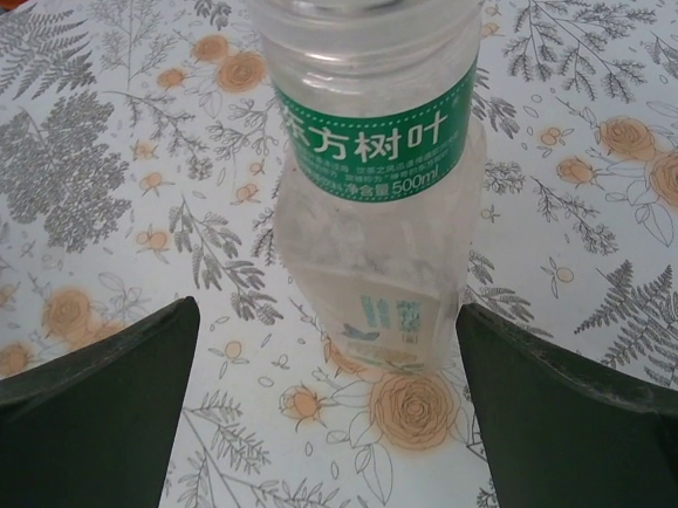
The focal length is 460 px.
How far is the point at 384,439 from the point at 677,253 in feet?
0.578

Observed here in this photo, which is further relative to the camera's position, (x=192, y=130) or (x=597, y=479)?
(x=192, y=130)

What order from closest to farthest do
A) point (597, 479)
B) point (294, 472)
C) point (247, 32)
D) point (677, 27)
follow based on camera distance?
point (597, 479)
point (294, 472)
point (677, 27)
point (247, 32)

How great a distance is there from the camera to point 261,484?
217 millimetres

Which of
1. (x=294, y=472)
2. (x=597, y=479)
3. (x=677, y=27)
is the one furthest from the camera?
(x=677, y=27)

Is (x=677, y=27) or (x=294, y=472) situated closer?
(x=294, y=472)

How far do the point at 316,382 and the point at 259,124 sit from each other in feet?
0.584

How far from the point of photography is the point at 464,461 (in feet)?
0.685

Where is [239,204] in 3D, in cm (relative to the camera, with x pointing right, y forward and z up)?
(-6.2, 28.7, 3.1)

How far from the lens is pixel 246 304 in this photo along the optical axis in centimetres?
25.7

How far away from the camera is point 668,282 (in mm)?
230

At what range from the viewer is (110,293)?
0.895 ft

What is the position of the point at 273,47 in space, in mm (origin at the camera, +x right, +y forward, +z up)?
(-11, 76, 35)

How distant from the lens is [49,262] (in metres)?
0.289

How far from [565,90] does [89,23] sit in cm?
38.4

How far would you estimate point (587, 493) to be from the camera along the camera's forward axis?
0.075m

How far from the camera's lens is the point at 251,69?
1.107ft

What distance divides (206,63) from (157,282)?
0.588 ft

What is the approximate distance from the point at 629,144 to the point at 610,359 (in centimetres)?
13.0

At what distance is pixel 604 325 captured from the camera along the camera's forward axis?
0.226 metres

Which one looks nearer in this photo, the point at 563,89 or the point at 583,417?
the point at 583,417

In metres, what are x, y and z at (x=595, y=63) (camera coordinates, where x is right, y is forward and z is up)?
(0.165, 0.295, 0.122)

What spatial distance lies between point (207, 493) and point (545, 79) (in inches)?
12.19
